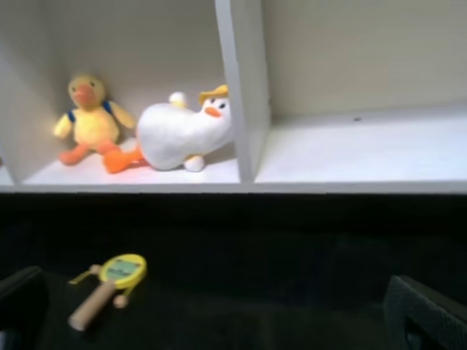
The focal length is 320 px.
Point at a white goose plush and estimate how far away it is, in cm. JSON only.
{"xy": [180, 134], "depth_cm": 34.5}
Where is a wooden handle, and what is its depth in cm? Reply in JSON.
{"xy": [89, 307], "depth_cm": 30.6}
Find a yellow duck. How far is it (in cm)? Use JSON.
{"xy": [88, 120], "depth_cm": 46.0}
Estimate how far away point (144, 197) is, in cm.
51.2
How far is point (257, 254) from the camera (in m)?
0.352
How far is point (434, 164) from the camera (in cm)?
28.5
